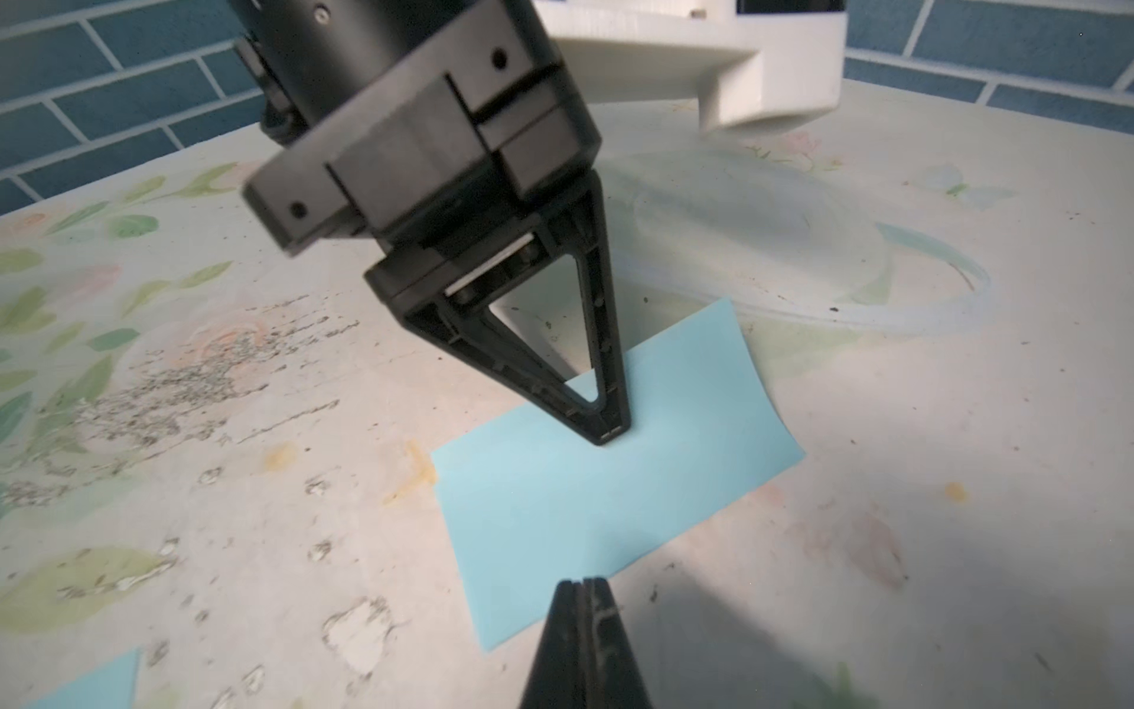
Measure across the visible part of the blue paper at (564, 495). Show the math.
Real size ≈ 12.4 cm
Edge pixels: (455, 553), (764, 390)
Size in the image = √((764 − 455)² + (553 − 390)²) = 349 px
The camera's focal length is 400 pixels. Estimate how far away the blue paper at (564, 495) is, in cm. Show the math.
Depth = focal length × real size ÷ size in the image = 400 × 12.4 ÷ 349 = 14.2 cm
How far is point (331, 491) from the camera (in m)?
0.149
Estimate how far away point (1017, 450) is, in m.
0.136
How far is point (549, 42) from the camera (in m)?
0.078
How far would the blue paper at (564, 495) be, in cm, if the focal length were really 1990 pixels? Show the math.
Depth = focal length × real size ÷ size in the image = 1990 × 12.4 ÷ 349 = 70.7 cm
